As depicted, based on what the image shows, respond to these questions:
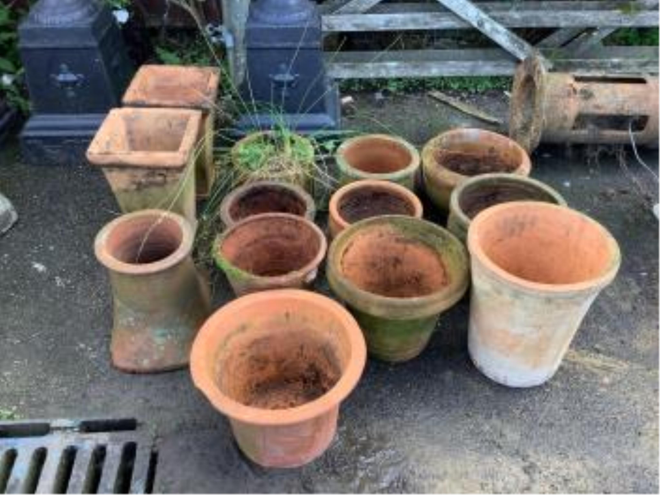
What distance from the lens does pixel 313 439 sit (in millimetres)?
2082

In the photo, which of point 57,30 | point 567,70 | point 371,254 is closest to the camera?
point 371,254

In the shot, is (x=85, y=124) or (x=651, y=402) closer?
(x=651, y=402)

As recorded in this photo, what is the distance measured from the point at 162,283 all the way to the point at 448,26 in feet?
7.82

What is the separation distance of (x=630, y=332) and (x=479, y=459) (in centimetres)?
89

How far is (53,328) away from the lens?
2637mm

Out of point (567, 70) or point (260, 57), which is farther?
point (567, 70)

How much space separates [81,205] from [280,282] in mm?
1435

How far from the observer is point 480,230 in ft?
7.61

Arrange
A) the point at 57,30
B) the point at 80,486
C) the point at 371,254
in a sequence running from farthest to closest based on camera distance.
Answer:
the point at 57,30 → the point at 371,254 → the point at 80,486

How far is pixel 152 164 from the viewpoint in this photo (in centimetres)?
259

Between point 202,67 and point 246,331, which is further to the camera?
point 202,67

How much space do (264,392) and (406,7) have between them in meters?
2.60

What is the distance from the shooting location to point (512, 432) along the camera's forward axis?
2299mm

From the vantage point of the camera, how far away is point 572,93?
3273 mm

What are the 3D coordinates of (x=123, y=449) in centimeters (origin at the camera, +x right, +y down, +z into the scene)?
(-69, 68, 222)

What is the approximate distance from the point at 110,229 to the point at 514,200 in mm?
1597

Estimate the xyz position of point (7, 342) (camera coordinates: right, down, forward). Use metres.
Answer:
(-1.25, 0.37, 2.58)

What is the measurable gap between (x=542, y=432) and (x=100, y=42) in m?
2.66

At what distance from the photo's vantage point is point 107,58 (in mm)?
3346

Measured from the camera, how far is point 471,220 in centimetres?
246

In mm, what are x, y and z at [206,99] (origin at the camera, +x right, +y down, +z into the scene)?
(-566, -680, 3031)

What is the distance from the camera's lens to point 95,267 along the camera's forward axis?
290cm
